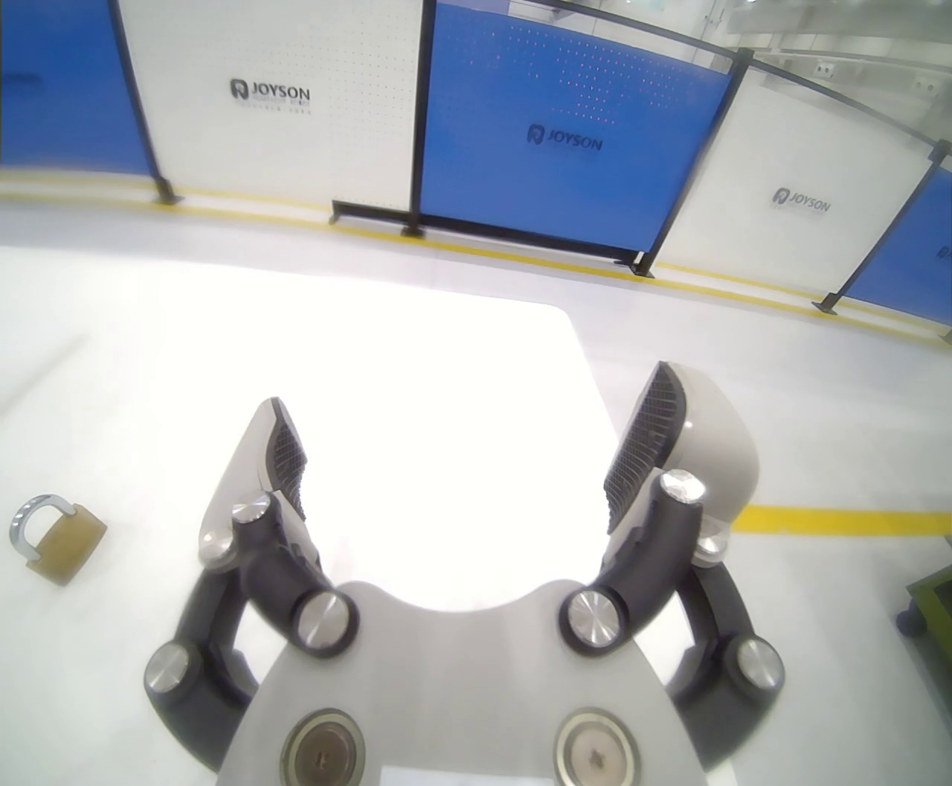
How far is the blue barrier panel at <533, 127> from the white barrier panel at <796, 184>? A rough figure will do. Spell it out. One thousand five hundred eighty-six millimetres.
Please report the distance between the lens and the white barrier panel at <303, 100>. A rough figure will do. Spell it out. One thousand six hundred seventy millimetres.
